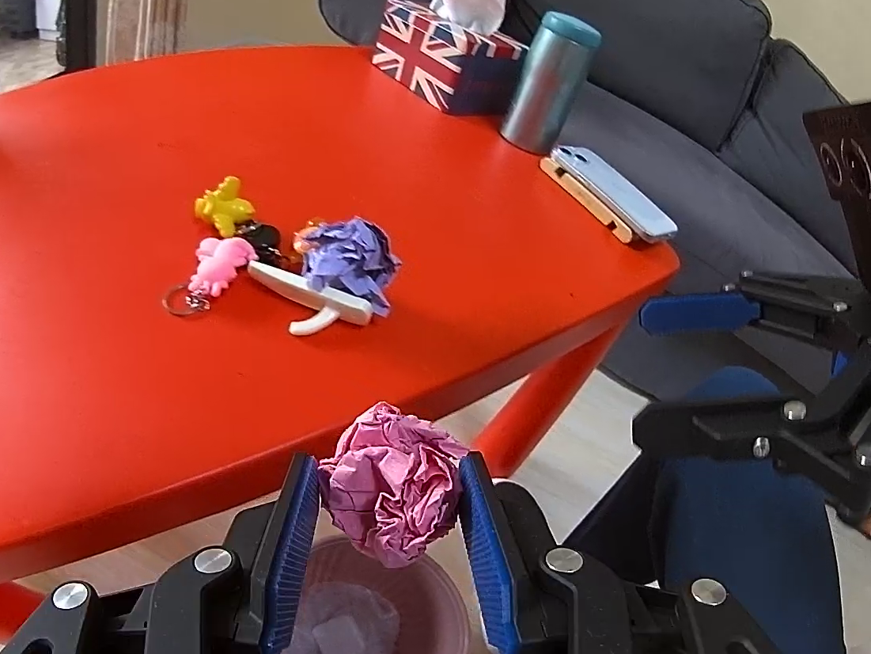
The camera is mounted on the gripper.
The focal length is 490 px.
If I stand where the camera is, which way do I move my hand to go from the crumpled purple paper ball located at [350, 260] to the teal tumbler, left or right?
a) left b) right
b
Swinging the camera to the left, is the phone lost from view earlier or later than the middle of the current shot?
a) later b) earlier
b
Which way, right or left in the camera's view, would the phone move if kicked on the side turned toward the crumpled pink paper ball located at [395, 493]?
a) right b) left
a
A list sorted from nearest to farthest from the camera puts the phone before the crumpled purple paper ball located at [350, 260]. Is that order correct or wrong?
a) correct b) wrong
b
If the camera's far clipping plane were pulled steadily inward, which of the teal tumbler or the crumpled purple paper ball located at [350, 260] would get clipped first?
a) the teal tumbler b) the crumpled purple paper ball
a
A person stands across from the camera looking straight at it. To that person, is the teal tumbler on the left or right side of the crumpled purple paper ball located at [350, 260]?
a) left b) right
a
